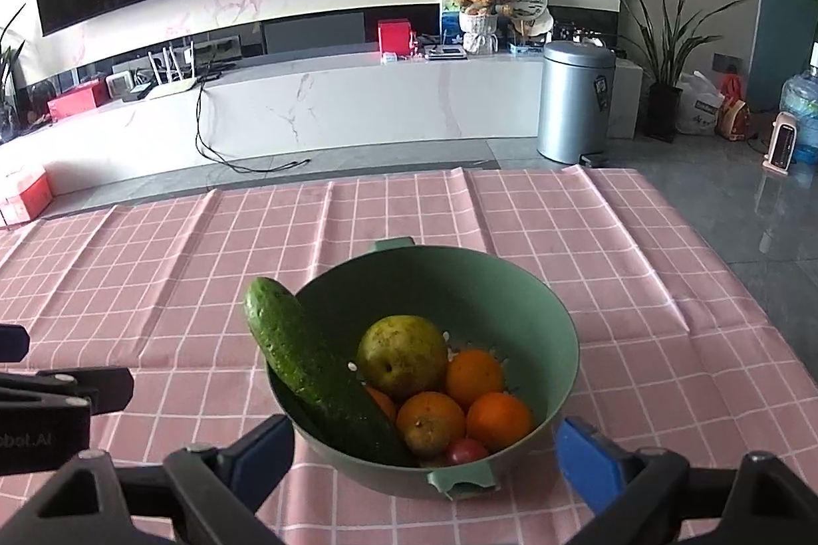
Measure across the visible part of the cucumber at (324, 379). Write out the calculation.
Physical size ≈ 3.4 cm
Opposite edges: (298, 399), (346, 363)
Apparent size = √((346 - 298)² + (399 - 363)²) = 60 px
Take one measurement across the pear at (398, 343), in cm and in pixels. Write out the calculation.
Physical size ≈ 5.5 cm
Opposite edges: (390, 315), (413, 395)
Apparent size = √((413 - 390)² + (395 - 315)²) = 83 px
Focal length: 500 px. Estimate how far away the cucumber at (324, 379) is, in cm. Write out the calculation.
Distance = focal length × physical size / apparent size = 500 × 3.4 / 60 = 28.3 cm
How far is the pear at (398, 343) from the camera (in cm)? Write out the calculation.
Distance = focal length × physical size / apparent size = 500 × 5.5 / 83 = 33.1 cm
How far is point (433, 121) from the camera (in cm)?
169.8
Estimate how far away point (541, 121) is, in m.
1.59
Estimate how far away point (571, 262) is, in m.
0.49
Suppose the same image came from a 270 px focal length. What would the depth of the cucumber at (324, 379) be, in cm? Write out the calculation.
Distance = focal length × physical size / apparent size = 270 × 3.4 / 60 = 15.3 cm
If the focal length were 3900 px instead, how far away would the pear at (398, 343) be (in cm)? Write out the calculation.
Distance = focal length × physical size / apparent size = 3900 × 5.5 / 83 = 258.4 cm
